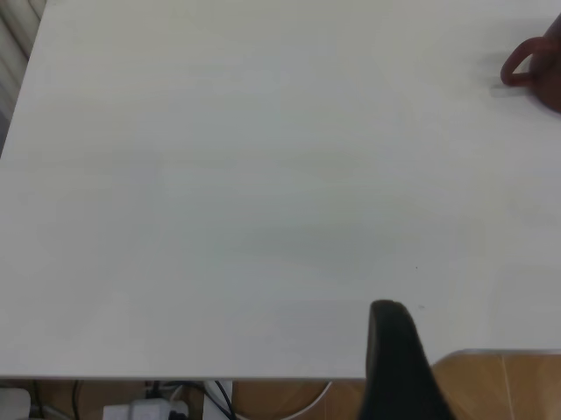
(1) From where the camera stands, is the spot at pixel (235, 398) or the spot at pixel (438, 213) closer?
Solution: Closer: the spot at pixel (438, 213)
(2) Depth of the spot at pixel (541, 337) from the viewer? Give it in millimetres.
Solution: Roughly 456 mm.
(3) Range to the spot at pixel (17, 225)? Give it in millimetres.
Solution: It's 515 mm away.
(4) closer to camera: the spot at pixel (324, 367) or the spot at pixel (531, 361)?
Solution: The spot at pixel (324, 367) is nearer.
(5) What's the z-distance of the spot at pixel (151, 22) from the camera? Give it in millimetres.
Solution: Roughly 619 mm.
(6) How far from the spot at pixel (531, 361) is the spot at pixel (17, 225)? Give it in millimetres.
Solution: Roughly 1318 mm.
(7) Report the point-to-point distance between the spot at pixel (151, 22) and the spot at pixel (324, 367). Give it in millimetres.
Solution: About 431 mm apart.
